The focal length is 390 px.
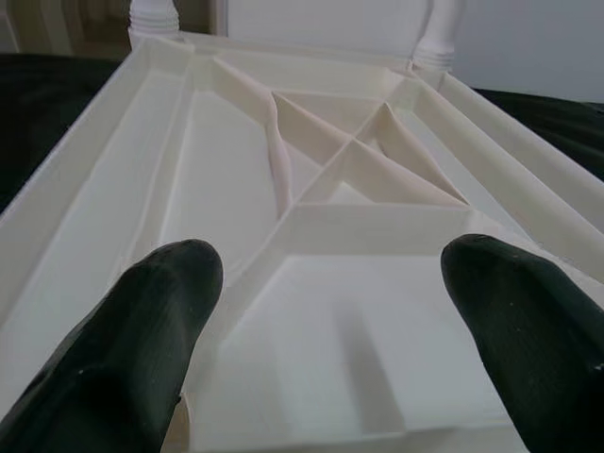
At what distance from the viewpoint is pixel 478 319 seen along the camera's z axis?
88mm

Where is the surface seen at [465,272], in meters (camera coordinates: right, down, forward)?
(0.039, 0.011, 0.092)

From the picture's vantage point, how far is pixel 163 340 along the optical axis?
0.223 feet

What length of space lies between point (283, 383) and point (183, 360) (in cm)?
6.7

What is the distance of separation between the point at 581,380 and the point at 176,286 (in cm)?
7.0

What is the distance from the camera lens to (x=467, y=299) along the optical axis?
0.093 m

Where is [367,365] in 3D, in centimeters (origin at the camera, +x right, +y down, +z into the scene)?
(2.4, 5.4, 14.8)

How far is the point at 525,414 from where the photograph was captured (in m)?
0.072

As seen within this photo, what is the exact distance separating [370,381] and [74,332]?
11.2cm

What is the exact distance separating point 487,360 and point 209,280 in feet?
0.216

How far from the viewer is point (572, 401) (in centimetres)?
6.1

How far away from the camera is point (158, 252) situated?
87mm

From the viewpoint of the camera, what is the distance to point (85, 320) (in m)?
0.065

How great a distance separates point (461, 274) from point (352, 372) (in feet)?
0.233

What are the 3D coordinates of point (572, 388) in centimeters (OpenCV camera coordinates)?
(4.3, 2.6, 6.1)

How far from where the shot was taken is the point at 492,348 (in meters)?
0.083

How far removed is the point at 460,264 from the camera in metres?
0.095
